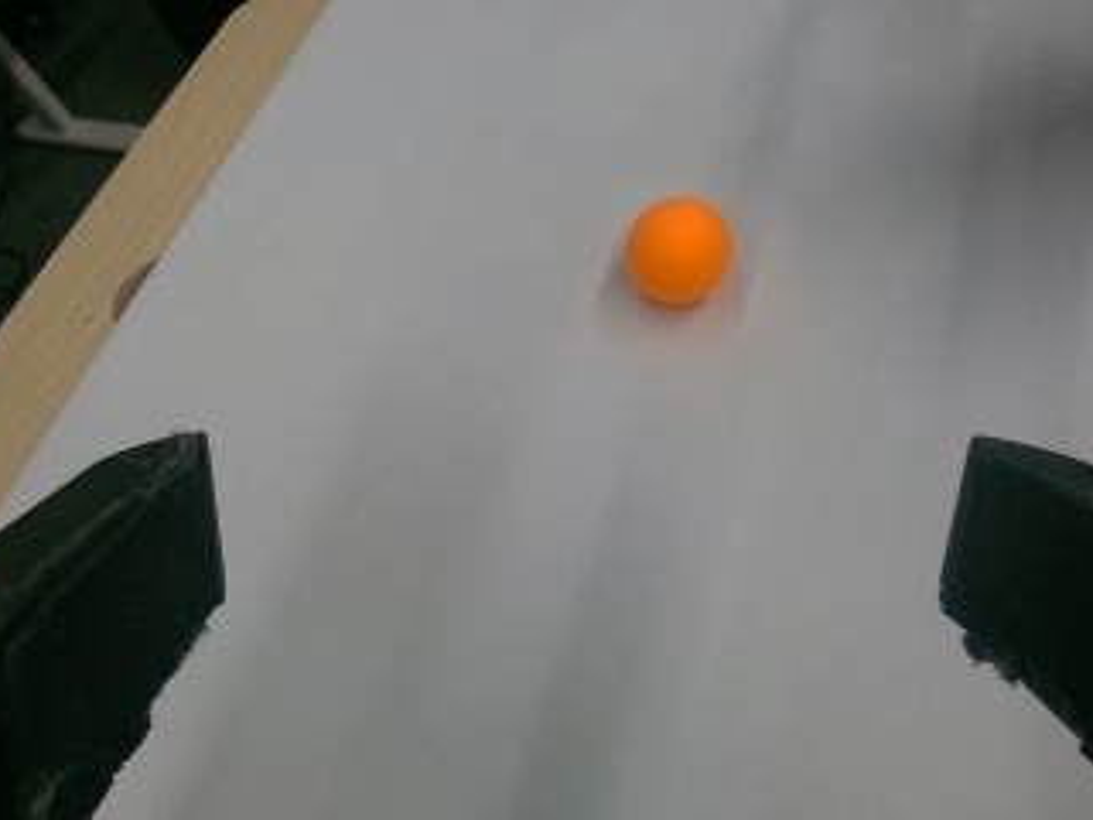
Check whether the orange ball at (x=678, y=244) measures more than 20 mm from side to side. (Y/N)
Y
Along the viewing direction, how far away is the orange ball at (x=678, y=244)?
0.268 m
